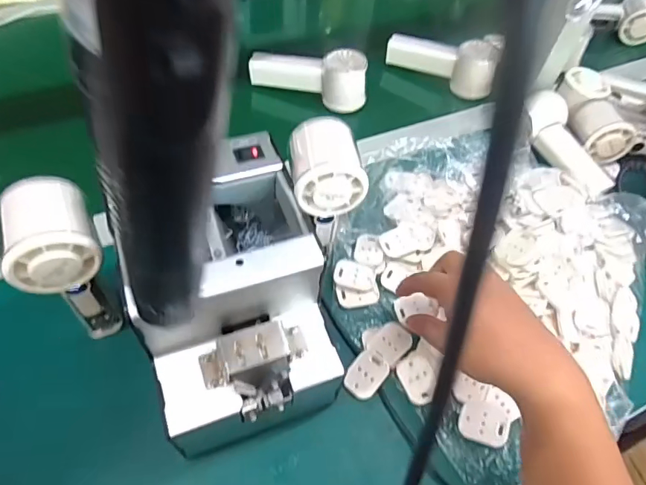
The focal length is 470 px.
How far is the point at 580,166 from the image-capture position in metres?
0.536

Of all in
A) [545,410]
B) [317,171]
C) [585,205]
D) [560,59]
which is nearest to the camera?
[545,410]

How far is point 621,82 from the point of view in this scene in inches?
23.20

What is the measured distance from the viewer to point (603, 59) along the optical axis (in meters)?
0.916

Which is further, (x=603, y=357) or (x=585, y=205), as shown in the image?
(x=585, y=205)

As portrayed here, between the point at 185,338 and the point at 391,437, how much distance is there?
19.0 centimetres

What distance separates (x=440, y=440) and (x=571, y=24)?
17.69 inches

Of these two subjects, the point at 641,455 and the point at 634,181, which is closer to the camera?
the point at 634,181

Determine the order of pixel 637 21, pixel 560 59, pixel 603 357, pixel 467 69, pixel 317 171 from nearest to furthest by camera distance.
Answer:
pixel 317 171
pixel 603 357
pixel 560 59
pixel 467 69
pixel 637 21

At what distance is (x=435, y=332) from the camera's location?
37.5cm

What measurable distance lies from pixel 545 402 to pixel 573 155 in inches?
13.98

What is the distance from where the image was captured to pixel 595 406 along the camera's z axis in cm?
30.2

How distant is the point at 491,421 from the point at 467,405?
0.023m

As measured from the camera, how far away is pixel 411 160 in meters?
0.501

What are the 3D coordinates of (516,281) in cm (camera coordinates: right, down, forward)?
(18.4, 3.7, 44.3)

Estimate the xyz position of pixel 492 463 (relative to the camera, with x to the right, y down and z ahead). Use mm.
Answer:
(135, 177, 374)

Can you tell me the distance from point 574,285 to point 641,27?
51.3cm

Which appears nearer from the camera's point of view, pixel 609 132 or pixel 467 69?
pixel 609 132

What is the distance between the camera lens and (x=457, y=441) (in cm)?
37.9

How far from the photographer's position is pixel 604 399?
399mm

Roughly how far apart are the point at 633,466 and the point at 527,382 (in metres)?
0.530

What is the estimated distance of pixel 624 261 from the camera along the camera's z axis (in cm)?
47.5

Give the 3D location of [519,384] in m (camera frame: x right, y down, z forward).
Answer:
(0.129, 0.093, 0.307)
